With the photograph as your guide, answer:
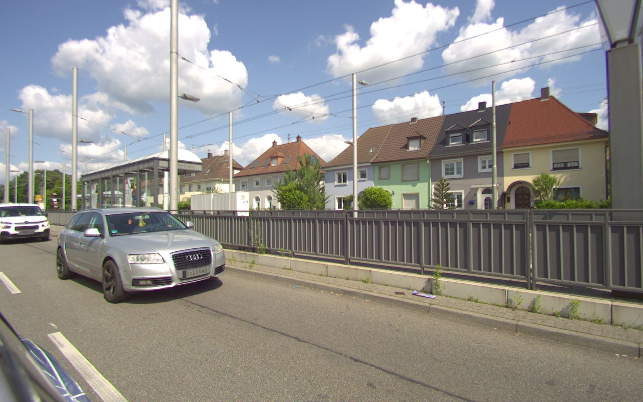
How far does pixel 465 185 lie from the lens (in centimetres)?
2987

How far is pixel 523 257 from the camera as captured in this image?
4137 millimetres

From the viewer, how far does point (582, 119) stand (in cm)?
2609

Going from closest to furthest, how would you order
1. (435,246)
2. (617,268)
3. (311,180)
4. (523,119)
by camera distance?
1. (617,268)
2. (435,246)
3. (523,119)
4. (311,180)

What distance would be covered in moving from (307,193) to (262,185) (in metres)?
12.5

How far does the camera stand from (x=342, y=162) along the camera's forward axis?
38.7 m

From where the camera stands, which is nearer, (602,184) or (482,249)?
(482,249)

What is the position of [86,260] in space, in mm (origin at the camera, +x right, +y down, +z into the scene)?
(-4079, 1053, 5931)

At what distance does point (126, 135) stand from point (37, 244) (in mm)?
8383

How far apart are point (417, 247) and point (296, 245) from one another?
266 cm

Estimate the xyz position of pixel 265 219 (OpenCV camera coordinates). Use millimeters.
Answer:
(-1137, 435, 7478)

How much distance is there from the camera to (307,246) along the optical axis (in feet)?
21.7

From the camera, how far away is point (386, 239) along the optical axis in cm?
547

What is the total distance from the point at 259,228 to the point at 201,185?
2082 inches

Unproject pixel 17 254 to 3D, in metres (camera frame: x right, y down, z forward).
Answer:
(-10.17, 1.81, 11.36)

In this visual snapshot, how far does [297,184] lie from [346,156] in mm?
7057

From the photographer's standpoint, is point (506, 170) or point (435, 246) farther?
point (506, 170)

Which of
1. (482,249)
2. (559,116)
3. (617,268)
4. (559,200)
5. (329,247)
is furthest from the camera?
(559,116)

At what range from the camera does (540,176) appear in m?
22.3

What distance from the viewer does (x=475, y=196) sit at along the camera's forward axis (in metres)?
29.3

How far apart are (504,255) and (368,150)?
113ft

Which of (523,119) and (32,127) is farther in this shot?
(523,119)

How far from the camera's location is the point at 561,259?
154 inches
